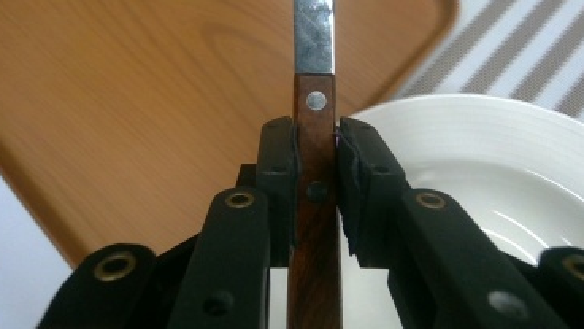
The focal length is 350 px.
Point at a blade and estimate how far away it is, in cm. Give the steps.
Position in the image: (319, 30)
Endpoints: (294, 11), (332, 11)
Span in pixels = 332 - 294 = 38 px
Real span ≈ 1.0 cm
Depth = focal length · real span / span in pixels = 350 · 1.0 / 38 = 9.2 cm
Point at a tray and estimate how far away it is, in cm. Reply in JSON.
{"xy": [124, 45], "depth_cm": 21.9}
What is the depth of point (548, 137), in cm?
15.4
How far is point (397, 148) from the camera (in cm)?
16.2
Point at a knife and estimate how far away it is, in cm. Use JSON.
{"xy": [313, 309], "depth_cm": 8.7}
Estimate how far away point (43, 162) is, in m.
0.199
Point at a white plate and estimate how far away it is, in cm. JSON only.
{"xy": [527, 166], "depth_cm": 15.7}
